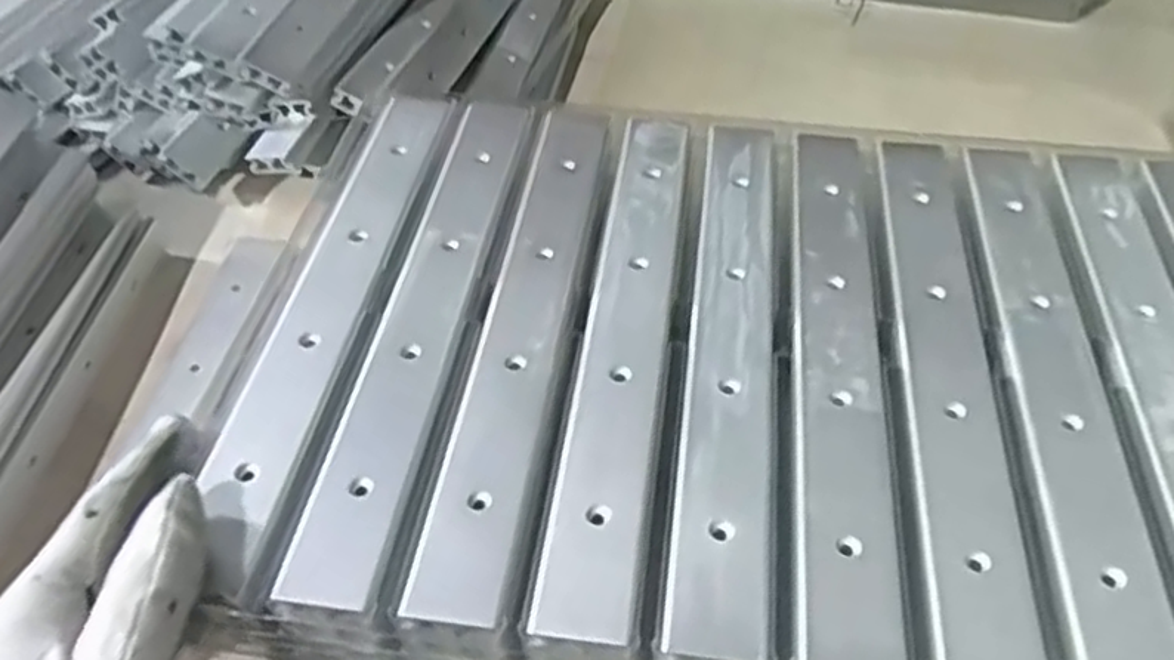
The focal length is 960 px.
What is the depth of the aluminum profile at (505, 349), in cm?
36.1
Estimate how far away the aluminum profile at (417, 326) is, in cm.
36.7
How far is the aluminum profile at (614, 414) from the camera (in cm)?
35.7
